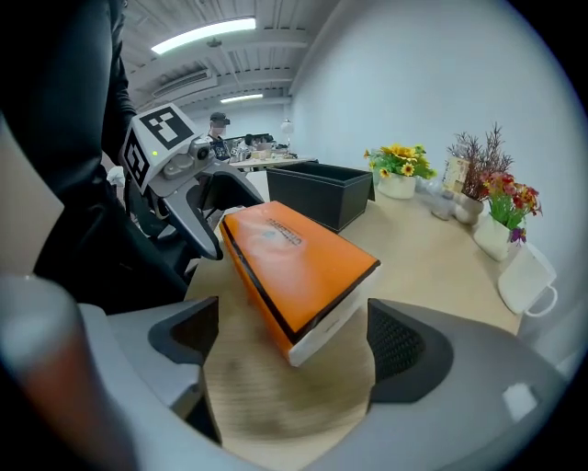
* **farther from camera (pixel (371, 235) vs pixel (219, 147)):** pixel (219, 147)
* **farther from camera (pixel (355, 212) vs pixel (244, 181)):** pixel (355, 212)
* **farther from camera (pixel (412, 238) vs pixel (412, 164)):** pixel (412, 164)
